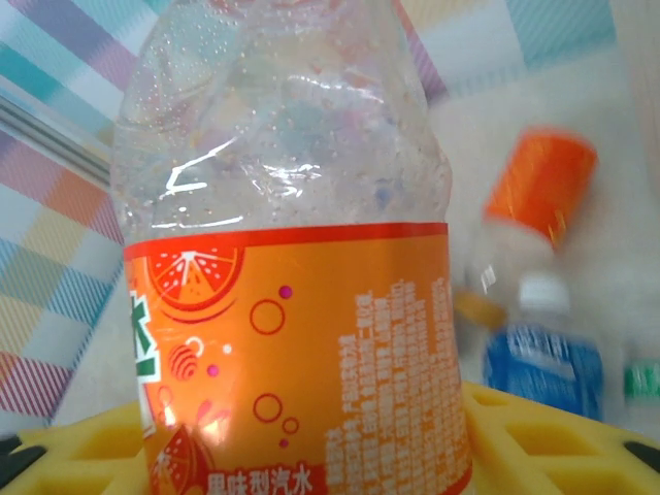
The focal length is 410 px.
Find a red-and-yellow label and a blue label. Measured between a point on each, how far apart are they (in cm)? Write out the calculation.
Red-and-yellow label: pixel (296, 360), depth ≈ 5.6 cm
Blue label: pixel (543, 366), depth ≈ 22.8 cm
Offset in the image plane ≈ 13.8 cm
Depth offset = 22.8 − 5.6 = 17.2 cm
Straight-line distance = √(offset in the image plane² + depth offset²) = √(13.8² + 17.2²) = 22.1 cm
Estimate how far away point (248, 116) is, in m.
0.077
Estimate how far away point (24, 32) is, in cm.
55.4
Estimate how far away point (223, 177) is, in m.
0.073
